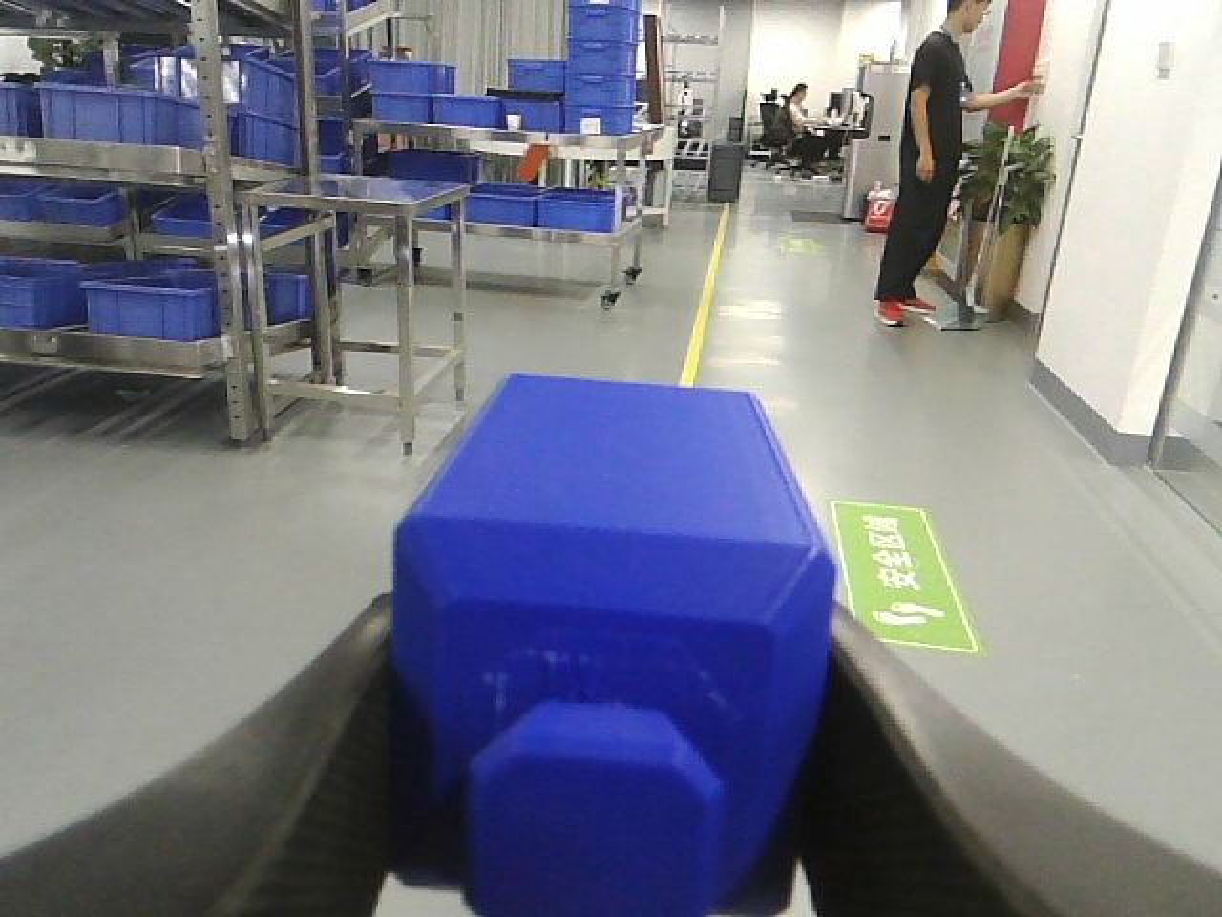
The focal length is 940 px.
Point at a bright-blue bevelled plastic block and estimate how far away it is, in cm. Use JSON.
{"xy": [606, 545], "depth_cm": 9.4}
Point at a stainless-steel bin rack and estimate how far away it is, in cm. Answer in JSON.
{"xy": [222, 228], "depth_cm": 265.9}
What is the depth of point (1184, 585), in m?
2.392
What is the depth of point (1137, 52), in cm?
331.7
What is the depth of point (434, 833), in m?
0.094
